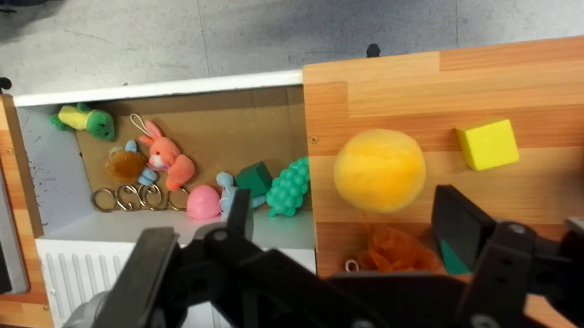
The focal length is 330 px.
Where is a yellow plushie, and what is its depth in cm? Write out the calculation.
Position in the image: (380, 165)
Edges: (335, 164), (425, 176)
Apparent size = sqrt((425 - 335)**2 + (176 - 164)**2) = 91 px
True size ~ 6.3 cm
Distance = focal length * true size / apparent size = 330 * 6.3 / 91 = 22.8 cm
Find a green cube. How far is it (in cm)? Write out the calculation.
Position in the image: (254, 178)
Edges: (247, 166), (261, 194)
Apparent size = sqrt((261 - 247)**2 + (194 - 166)**2) = 31 px
True size ~ 3.8 cm
Distance = focal length * true size / apparent size = 330 * 3.8 / 31 = 40.5 cm
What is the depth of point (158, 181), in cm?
44.9
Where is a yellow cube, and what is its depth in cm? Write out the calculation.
Position in the image: (487, 140)
Edges: (482, 124), (493, 167)
Apparent size = sqrt((493 - 482)**2 + (167 - 124)**2) = 44 px
True size ~ 3.1 cm
Distance = focal length * true size / apparent size = 330 * 3.1 / 44 = 23.2 cm
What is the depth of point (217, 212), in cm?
41.7
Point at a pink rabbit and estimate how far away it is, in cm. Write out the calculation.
Position in the image: (167, 160)
Edges: (141, 136), (186, 181)
Apparent size = sqrt((186 - 141)**2 + (181 - 136)**2) = 64 px
True size ~ 8.1 cm
Distance = focal length * true size / apparent size = 330 * 8.1 / 64 = 41.8 cm
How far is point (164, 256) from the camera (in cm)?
9.6
